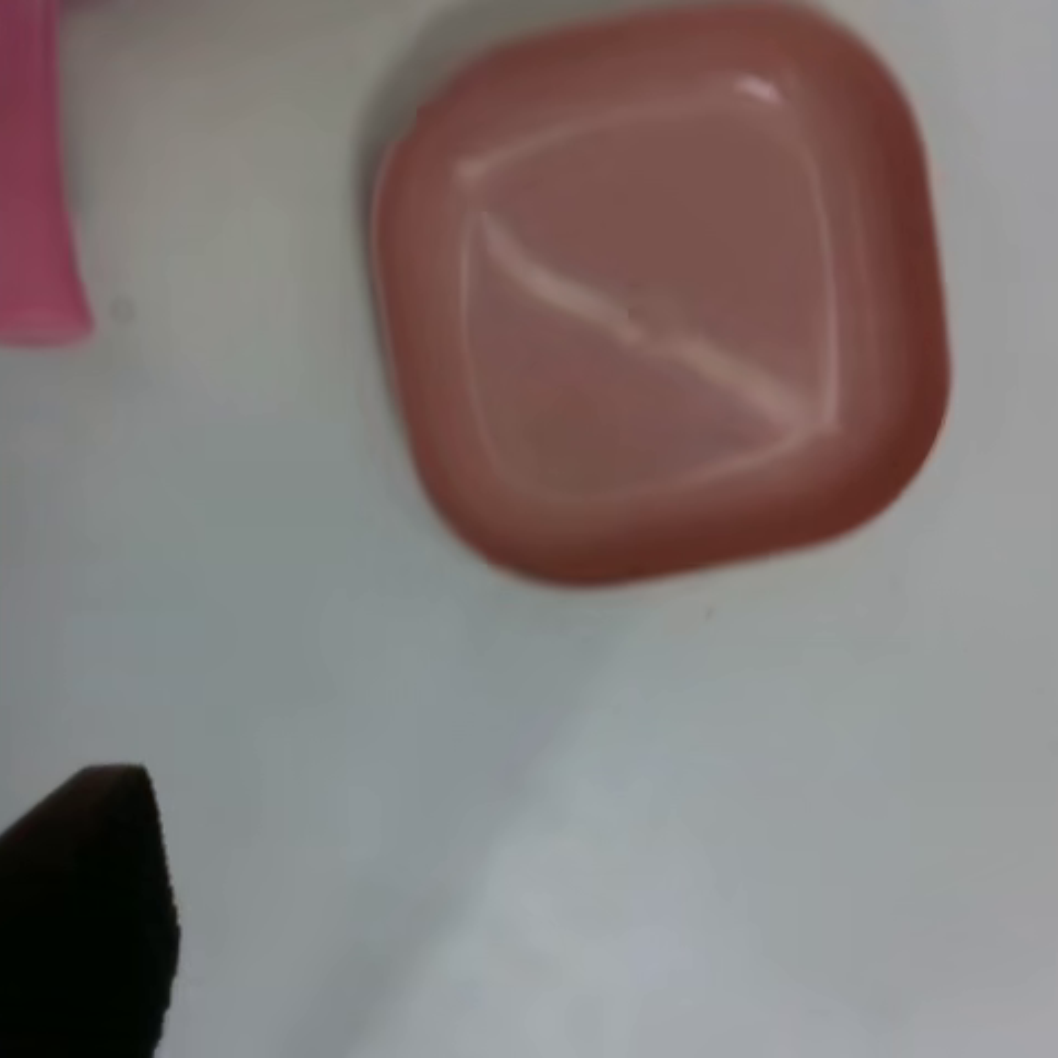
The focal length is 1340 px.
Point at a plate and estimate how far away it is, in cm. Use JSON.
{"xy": [657, 289], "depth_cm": 35.4}
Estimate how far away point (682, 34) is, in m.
0.341
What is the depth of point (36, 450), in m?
0.333
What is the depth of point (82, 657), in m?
0.341
